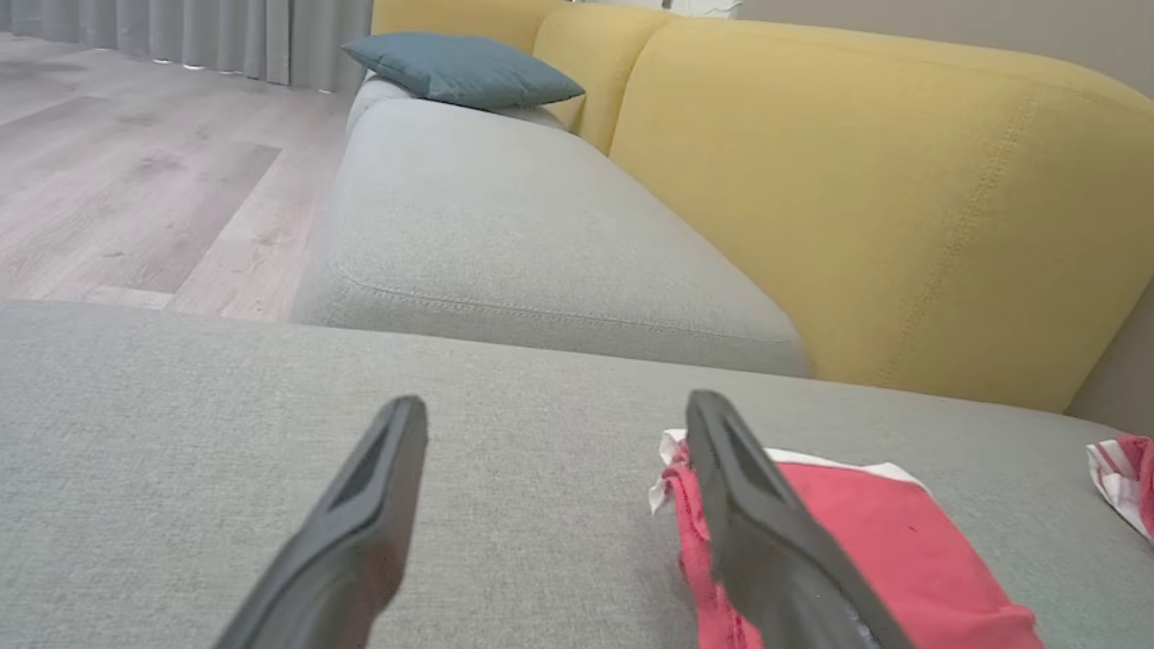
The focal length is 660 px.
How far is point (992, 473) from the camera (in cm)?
44.4
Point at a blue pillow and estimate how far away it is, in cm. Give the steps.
Position in the image: (463, 67)
Opposite edges: (345, 46), (584, 94)
Size in pixels = sqrt((584 - 345)^2 + (94 - 46)^2) = 244 px
Real size ≈ 65.8 cm
Depth = focal length * real size / size in pixels = 660 * 65.8 / 244 = 178.0 cm
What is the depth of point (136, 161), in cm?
179.0
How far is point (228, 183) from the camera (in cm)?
180.5
